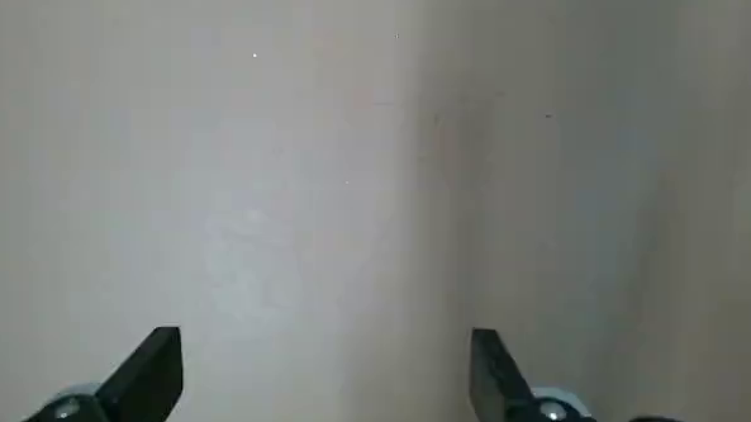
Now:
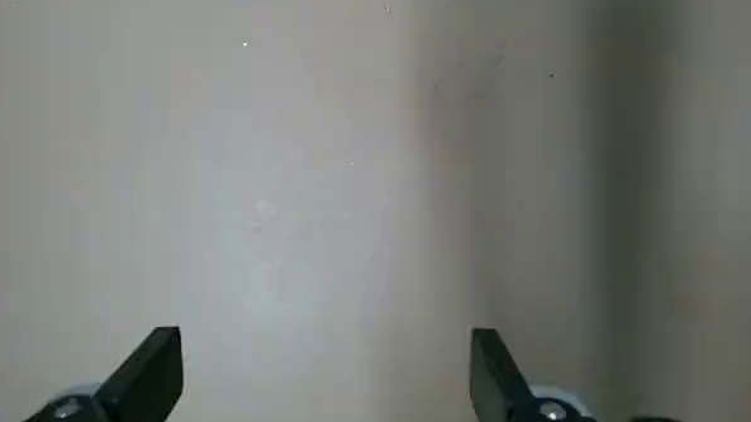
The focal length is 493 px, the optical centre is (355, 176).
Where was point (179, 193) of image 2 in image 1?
[173, 195]
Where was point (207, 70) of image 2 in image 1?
[213, 77]
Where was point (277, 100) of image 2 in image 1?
[281, 113]
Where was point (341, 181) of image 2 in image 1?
[335, 199]
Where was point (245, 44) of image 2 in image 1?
[254, 56]
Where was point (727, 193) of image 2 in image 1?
[704, 244]
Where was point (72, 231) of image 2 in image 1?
[61, 223]
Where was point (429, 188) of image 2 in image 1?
[421, 213]
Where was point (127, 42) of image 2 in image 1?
[137, 41]
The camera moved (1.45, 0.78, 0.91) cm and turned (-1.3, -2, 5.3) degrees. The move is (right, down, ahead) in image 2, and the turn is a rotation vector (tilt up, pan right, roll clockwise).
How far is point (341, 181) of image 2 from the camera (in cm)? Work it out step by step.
In image 1: (335, 199)
Lens distortion: small
Without the rotation = (335, 199) rotated by (1.3, 2, -5.3) degrees = (354, 189)
Disparity in x = 354 - 341 = 13 px
Pixels from centre = 354 - 355 = -1 px
Depth = (focal length × move right - pixels from centre × move ahead) / disparity = (493 × 1.45 - (-1) × 0.91) / 13 = (714.85 - (-0.91)) / 13 = 715.76 / 13 = 55.1 cm
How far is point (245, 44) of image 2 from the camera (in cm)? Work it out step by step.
In image 1: (254, 56)
Lens distortion: small
Without the rotation = (254, 56) rotated by (1.3, 2, -5.3) degrees = (260, 54)
Disparity in x = 260 - 245 = 15 px
Pixels from centre = 260 - 355 = -95 px
Depth = (focal length × move right - pixels from centre × move ahead) / disparity = (493 × 1.45 - (-95) × 0.91) / 15 = (714.85 - (-86.45)) / 15 = 801.3 / 15 = 53.4 cm
